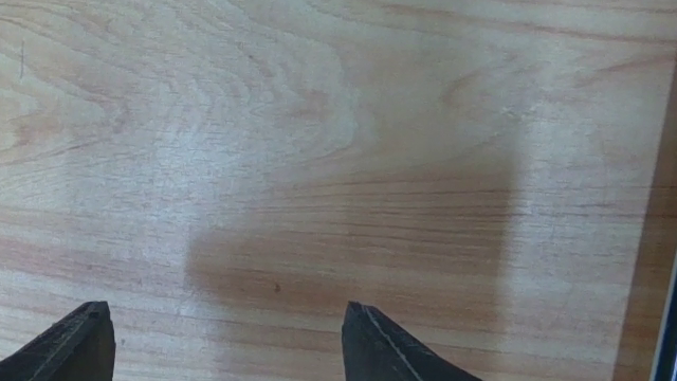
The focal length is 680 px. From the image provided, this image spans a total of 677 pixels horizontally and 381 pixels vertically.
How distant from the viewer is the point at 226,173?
0.168 metres

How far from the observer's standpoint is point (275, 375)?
0.569 ft

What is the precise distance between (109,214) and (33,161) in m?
0.026

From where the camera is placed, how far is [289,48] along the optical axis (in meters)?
0.163

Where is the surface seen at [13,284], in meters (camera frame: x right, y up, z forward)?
(-0.091, -0.026, 0.179)

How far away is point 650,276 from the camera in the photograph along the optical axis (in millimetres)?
161

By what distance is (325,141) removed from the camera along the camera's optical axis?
16.5cm

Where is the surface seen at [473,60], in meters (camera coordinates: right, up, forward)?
(0.029, 0.028, 0.159)

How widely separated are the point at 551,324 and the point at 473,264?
2.2 cm

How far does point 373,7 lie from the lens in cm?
16.0

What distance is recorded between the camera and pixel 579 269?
0.532 ft

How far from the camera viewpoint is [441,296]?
0.166 meters

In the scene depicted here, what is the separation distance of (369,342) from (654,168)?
7.8 cm

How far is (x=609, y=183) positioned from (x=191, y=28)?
101 millimetres

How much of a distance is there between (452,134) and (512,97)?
1.5 centimetres

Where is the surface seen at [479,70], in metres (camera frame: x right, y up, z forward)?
(0.030, 0.026, 0.159)

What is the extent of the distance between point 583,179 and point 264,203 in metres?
0.072

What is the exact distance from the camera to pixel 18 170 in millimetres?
174
